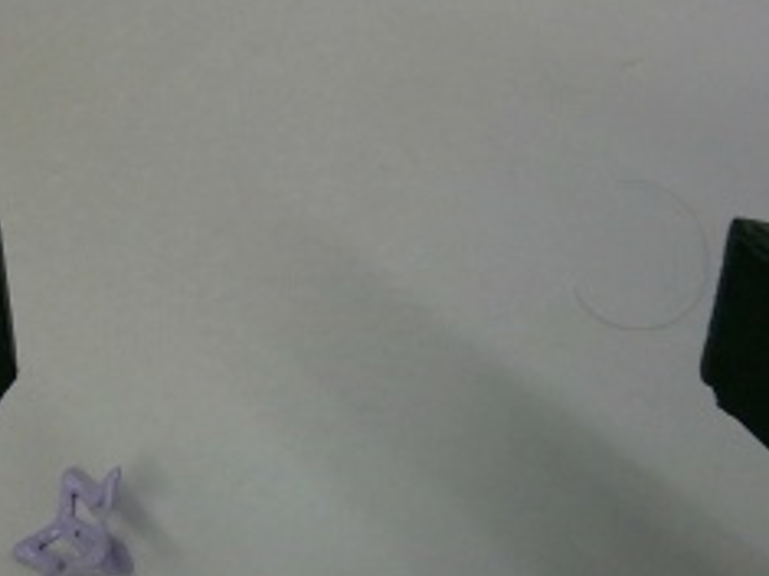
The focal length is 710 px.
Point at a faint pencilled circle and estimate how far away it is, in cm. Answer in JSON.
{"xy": [646, 247], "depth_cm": 15.6}
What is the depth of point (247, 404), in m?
0.155
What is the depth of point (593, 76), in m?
0.187
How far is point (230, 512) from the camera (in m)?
0.142
